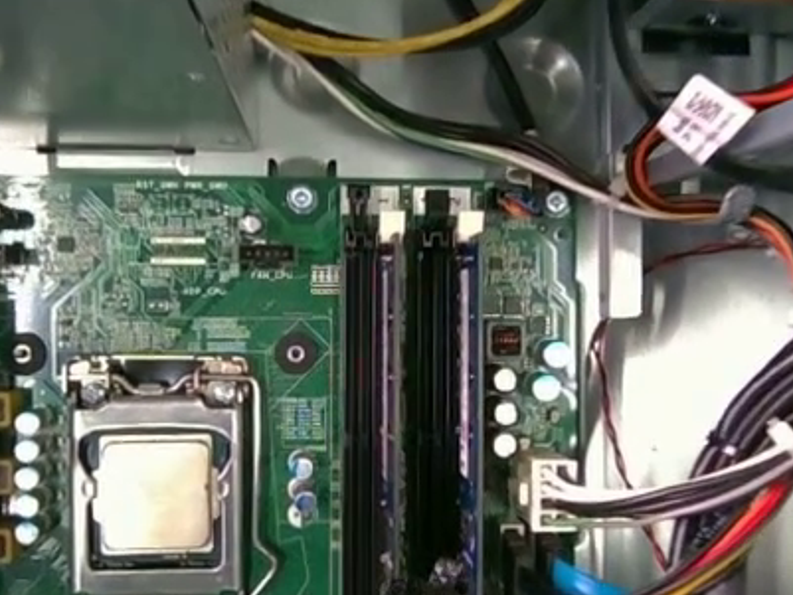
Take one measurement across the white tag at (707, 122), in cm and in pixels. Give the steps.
Physical size ≈ 1.3 cm
Edges: (676, 99), (730, 139)
Size in pixels = √((730 - 676)² + (139 - 99)²) = 67 px
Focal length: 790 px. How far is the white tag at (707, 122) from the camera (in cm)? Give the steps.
Depth = focal length × physical size / size in pixels = 790 × 1.3 / 67 = 15.3 cm
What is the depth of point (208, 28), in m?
0.13
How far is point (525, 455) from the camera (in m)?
0.21
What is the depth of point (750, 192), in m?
0.20
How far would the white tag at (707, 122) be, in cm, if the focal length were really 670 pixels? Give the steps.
Depth = focal length × physical size / size in pixels = 670 × 1.3 / 67 = 13.0 cm
